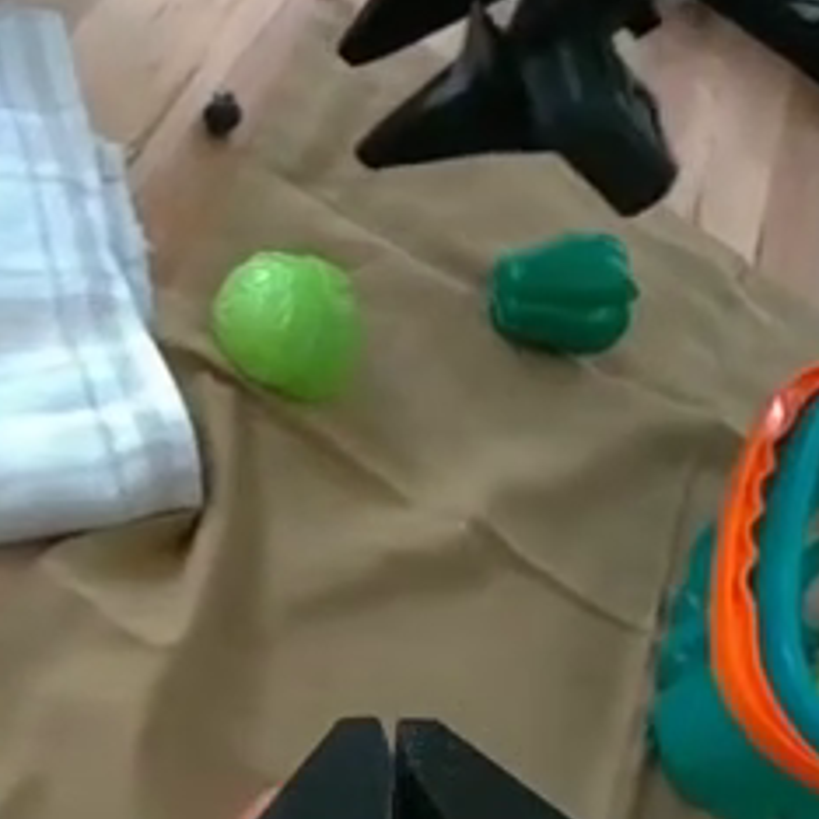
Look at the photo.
The green ball width?
(A) 2.4 centimeters
(B) 9.9 centimeters
(C) 4.8 centimeters
=> (C) 4.8 centimeters
Work out how far the green ball is from the camera's viewpoint.
(A) 11.7 centimeters
(B) 21.0 centimeters
(C) 37.6 centimeters
(D) 6.6 centimeters
=> (C) 37.6 centimeters
